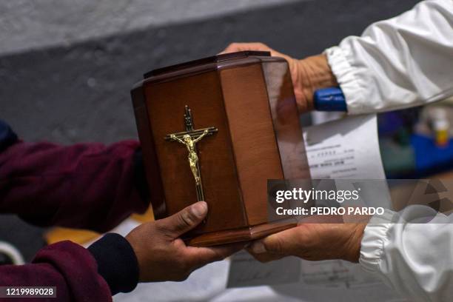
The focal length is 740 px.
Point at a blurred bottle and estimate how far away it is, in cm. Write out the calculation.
Position in the image: (440, 126)
Endpoints: (437, 108), (443, 146)
Size in pixels = √((443 - 437)² + (146 - 108)²) = 38 px
Actual size ≈ 7.9 cm
Depth = focal length · actual size / size in pixels = 740 · 7.9 / 38 = 153.8 cm
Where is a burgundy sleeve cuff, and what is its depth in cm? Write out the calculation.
Position in the image: (116, 263)
Endpoints: (104, 235), (129, 292)
Size in pixels = √((129 - 104)² + (292 - 235)²) = 62 px
Actual size ≈ 7.9 cm
Depth = focal length · actual size / size in pixels = 740 · 7.9 / 62 = 94.3 cm
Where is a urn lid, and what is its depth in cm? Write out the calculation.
Position in the image: (205, 62)
Endpoints: (143, 75), (269, 52)
Size in pixels = √((269 - 143)² + (75 - 52)²) = 128 px
Actual size ≈ 15.9 cm
Depth = focal length · actual size / size in pixels = 740 · 15.9 / 128 = 91.9 cm
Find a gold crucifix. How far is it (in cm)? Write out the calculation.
Position in the image: (192, 146)
Endpoints: (186, 105), (200, 200)
Size in pixels = √((200 - 186)² + (200 - 105)²) = 96 px
Actual size ≈ 11.6 cm
Depth = focal length · actual size / size in pixels = 740 · 11.6 / 96 = 89.4 cm
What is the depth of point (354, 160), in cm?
109.0
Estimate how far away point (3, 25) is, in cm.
132.0
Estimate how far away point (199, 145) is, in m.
0.90
